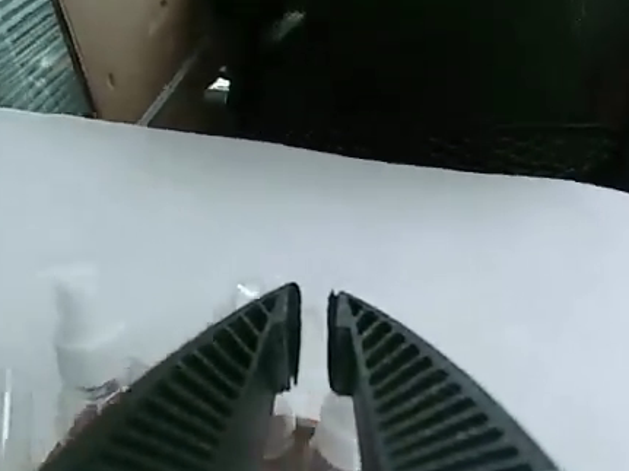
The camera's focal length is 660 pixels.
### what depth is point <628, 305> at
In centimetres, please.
about 39.5 centimetres

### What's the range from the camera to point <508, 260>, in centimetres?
about 42.3 centimetres

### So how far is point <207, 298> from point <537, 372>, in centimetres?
about 19.4 centimetres

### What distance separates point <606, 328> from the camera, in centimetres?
about 38.3 centimetres

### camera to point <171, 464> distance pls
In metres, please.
about 0.089 metres

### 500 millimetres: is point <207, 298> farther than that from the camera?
no

